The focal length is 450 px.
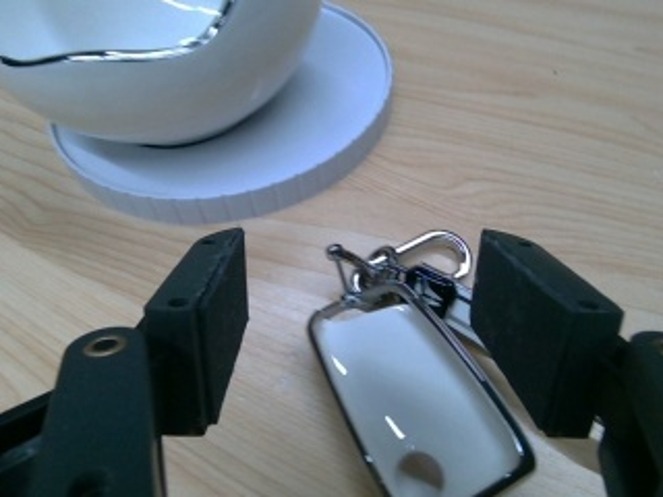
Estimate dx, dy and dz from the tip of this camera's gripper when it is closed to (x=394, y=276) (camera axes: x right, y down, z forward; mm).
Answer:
(14, 3, 40)

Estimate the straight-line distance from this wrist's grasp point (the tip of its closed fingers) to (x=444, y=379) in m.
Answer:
0.040

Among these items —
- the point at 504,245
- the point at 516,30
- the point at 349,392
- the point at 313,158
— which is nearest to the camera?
the point at 504,245

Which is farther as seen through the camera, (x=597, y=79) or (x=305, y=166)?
(x=597, y=79)

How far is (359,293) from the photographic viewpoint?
147 millimetres

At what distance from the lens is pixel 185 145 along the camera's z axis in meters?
0.194

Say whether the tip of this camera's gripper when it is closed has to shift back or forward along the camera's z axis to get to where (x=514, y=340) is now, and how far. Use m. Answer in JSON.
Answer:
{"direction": "back", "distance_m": 0.025}

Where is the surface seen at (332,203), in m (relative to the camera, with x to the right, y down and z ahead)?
(0.000, -0.019, 0.188)

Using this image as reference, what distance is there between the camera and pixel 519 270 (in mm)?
87

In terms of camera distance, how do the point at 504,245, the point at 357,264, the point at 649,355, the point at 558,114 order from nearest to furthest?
the point at 649,355 → the point at 504,245 → the point at 357,264 → the point at 558,114

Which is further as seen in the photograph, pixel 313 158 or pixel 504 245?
pixel 313 158

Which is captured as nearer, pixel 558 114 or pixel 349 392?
pixel 349 392

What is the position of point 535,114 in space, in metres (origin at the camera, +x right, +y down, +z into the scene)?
(0.098, -0.064, 0.217)

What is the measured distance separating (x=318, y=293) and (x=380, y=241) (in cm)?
3.3

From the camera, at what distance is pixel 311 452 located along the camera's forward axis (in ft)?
0.437

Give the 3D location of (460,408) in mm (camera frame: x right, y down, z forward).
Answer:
(34, 43, 120)

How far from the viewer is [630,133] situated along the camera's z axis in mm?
208

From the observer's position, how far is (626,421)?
67mm

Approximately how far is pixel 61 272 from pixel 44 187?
5.2 cm

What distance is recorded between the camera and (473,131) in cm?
21.2

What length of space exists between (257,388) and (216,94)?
9.9 centimetres

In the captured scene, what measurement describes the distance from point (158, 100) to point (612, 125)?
199mm

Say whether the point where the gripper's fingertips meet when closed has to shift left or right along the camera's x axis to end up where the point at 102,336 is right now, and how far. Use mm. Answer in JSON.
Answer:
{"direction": "left", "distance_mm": 42}

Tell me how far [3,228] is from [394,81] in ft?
0.643

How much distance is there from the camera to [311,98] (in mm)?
210

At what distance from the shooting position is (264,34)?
14.8 centimetres

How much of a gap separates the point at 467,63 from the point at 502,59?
0.020m
